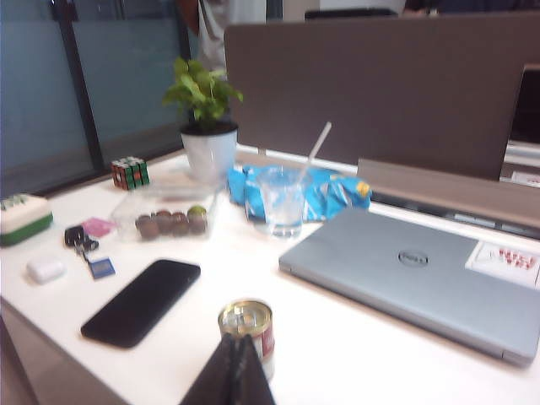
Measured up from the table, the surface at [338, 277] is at 0.8 inches.
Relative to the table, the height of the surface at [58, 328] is 0.0 inches.
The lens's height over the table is 13.0 inches.
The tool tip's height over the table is 10.2 inches.
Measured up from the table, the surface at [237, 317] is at 2.7 inches.
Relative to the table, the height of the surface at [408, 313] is 0.7 inches.
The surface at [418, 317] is 0.7 inches above the table.
